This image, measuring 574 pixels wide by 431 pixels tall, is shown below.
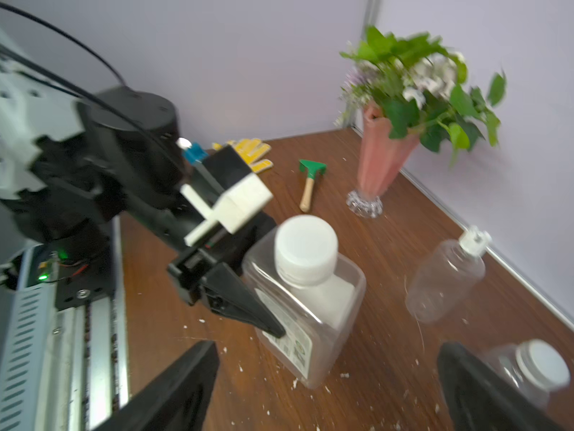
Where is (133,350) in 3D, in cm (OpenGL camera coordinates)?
(-21.3, -17.9, -37.1)

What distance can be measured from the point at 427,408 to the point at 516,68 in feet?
1.908

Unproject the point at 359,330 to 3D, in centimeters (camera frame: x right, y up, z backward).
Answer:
(12.5, -18.1, -39.5)

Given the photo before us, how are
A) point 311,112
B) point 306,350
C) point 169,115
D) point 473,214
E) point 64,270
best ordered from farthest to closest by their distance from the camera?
1. point 311,112
2. point 473,214
3. point 64,270
4. point 169,115
5. point 306,350

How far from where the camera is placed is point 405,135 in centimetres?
38.2

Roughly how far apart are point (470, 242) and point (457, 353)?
0.309 meters

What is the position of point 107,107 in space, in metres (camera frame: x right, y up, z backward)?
(-0.133, 0.075, -0.201)

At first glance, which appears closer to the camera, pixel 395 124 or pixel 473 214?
pixel 395 124

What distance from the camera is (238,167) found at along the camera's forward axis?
179 millimetres

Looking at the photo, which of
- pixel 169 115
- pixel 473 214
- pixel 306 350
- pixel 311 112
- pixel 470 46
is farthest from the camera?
pixel 311 112

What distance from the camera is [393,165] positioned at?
1.573 ft

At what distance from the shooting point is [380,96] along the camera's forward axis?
14.68 inches

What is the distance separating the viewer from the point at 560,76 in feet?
1.173

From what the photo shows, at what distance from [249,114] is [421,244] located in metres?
0.593

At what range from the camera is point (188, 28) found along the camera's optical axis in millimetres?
579

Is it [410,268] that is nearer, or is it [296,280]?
[296,280]

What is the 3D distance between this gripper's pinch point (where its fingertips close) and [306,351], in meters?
0.092

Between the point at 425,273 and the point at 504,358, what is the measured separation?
0.138 meters

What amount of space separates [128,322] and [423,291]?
18.32 inches

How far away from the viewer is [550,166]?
392 millimetres

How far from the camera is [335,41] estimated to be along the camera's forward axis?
28.48 inches

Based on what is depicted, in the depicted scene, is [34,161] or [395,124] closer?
[34,161]

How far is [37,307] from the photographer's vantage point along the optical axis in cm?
41.2

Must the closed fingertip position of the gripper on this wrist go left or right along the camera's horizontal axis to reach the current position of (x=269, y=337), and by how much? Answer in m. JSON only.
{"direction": "left", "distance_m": 0.027}

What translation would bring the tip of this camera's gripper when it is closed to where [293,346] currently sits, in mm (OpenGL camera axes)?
(-7, -43, -94)

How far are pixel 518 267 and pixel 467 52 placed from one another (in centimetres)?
45.8

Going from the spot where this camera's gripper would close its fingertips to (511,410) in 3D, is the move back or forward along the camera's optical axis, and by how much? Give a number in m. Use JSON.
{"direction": "back", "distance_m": 0.040}
